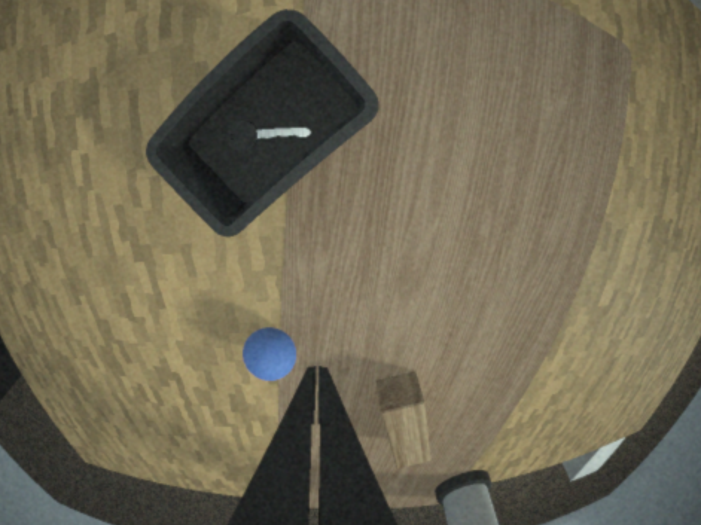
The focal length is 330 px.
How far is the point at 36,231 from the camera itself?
207 millimetres

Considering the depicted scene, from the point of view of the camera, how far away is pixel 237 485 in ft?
1.275

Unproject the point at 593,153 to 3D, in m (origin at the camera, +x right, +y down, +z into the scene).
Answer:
(0.205, -0.089, 0.215)

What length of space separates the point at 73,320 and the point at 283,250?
0.245 m

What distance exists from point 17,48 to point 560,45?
44.8 cm

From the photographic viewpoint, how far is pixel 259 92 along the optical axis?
0.603ft

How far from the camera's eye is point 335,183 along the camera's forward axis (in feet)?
0.711

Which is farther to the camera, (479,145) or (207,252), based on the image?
(207,252)

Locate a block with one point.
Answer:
(405, 418)

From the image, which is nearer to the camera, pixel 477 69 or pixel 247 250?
pixel 477 69

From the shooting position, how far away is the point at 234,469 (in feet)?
1.199

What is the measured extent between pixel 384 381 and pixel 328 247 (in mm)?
141

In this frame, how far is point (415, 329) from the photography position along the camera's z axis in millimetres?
273

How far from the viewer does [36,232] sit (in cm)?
20.8

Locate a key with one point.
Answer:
(252,134)

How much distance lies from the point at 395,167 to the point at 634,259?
0.288m

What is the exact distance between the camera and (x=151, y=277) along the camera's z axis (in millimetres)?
237

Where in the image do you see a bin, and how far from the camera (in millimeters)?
(267,106), 188 millimeters

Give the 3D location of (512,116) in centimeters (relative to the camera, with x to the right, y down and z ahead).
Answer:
(11.8, -10.3, 20.2)

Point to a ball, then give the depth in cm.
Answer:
(270, 354), 22.8 cm

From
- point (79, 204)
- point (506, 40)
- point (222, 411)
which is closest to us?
point (506, 40)
